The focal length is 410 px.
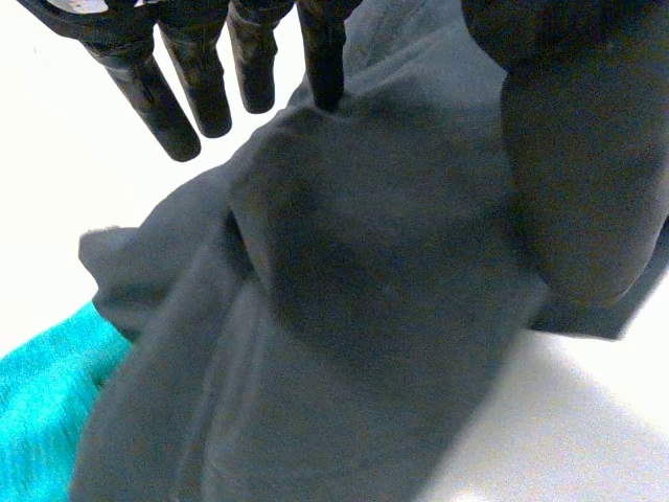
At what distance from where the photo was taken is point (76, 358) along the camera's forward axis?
0.842 ft

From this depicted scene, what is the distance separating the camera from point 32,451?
222 mm

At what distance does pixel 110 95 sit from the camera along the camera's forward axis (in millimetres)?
541

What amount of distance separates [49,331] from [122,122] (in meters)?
0.372

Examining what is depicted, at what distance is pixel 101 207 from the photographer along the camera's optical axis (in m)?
0.570

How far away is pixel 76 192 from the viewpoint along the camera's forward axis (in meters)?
0.548

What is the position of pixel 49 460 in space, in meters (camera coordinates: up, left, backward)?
(-0.113, 0.157, -0.223)

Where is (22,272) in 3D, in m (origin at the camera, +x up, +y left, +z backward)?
(-0.024, 0.412, -0.535)

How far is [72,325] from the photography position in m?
0.291

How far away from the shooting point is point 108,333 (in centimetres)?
28.8

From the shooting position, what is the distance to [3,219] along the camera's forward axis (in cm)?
50.8

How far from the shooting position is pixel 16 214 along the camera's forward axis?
20.26 inches

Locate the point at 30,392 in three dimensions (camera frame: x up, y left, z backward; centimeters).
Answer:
(-7.9, 17.5, -23.3)
